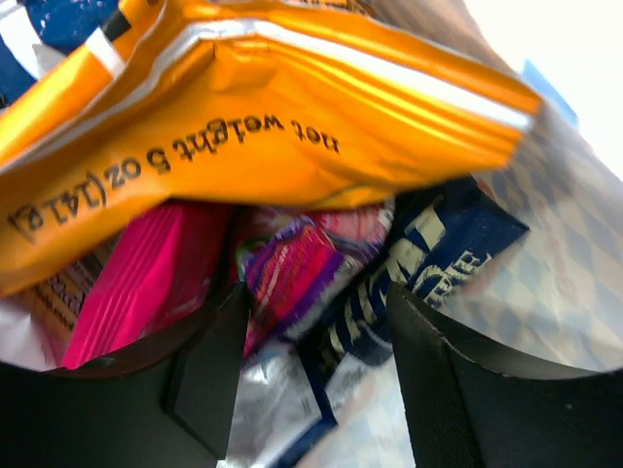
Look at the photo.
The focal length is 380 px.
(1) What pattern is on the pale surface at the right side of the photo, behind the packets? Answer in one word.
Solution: Checkered
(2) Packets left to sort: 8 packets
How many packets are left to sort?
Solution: There are 8 packets left to sort.
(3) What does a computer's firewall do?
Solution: Filters network traffic
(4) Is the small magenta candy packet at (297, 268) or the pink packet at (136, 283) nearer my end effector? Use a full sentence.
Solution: Between the small magenta candy packet at (297, 268) and the pink packet at (136, 283), my fingertips are closest to the small magenta candy packet.
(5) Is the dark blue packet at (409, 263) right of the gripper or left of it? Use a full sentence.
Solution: To line up with the dark blue packet at (409, 263), the gripper must shift right.
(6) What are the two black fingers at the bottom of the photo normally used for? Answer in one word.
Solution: Gripping
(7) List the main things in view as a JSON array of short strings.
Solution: ["orange packet", "pink packet", "pink and purple wrapper", "dark blue packet", "black gripper fingers", "pale patterned surface"]
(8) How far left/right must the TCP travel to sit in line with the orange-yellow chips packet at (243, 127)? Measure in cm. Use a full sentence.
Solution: With respect to the gripper tips, the lateral displacement of the orange-yellow chips packet at (243, 127) is 2 cm left.
